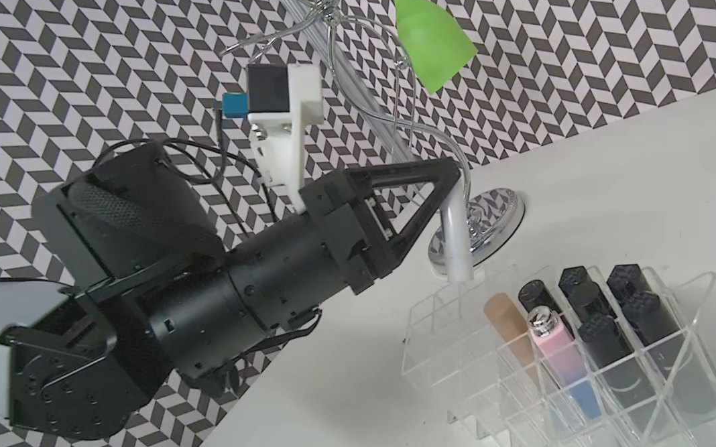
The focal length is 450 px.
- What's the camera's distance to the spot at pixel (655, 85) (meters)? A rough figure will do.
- Approximately 0.52m.
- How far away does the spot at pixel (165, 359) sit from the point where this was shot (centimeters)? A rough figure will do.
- Looks like 28cm.
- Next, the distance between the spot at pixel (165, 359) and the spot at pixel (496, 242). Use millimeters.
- Best guess: 373mm.
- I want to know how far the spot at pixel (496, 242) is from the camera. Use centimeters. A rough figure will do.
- Its depth is about 52cm.
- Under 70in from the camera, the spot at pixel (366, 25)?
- yep
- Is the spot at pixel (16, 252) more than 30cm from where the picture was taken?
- yep
